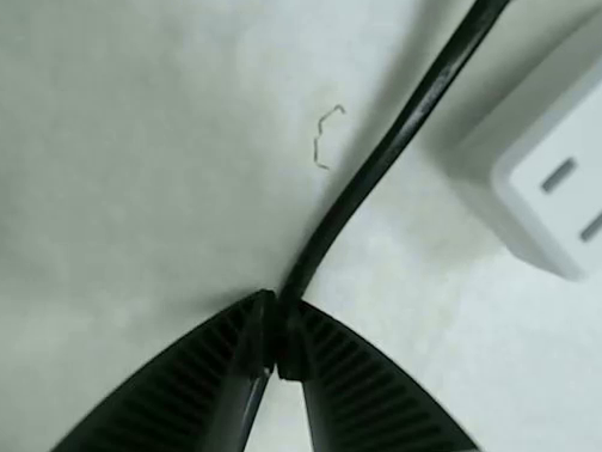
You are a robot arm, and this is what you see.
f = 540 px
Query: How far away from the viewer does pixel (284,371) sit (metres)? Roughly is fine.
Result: 0.12 m.
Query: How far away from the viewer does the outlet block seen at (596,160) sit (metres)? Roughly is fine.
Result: 0.09 m.
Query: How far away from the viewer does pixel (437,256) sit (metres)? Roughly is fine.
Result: 0.12 m.
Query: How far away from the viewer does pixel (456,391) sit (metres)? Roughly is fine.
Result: 0.13 m.
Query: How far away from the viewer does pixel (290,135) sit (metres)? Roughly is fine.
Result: 0.11 m.
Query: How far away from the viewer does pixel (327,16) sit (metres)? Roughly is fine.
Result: 0.10 m.
